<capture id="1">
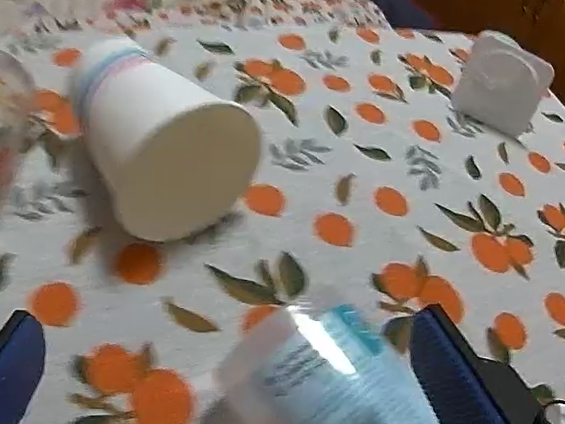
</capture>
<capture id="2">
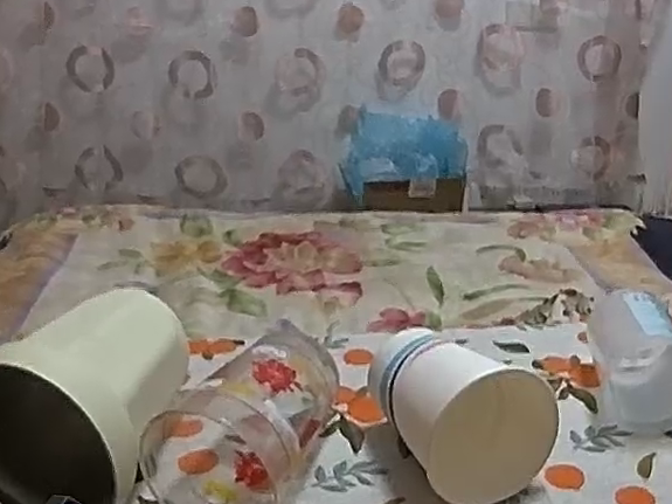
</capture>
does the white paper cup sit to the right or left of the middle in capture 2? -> right
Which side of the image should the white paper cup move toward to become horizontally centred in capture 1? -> right
